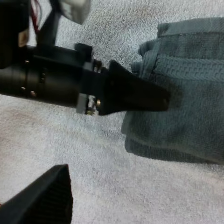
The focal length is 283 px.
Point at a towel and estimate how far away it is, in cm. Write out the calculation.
Location: (206, 93)
Endpoints: (183, 152), (204, 18)
Apparent size = √((204 − 183)² + (152 − 18)²) = 136 px
Real size ≈ 16.7 cm
Distance = focal length × real size ÷ apparent size = 283 × 16.7 ÷ 136 = 34.8 cm
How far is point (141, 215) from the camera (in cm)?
36.6
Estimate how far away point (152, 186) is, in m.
0.362
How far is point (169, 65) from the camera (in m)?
0.353
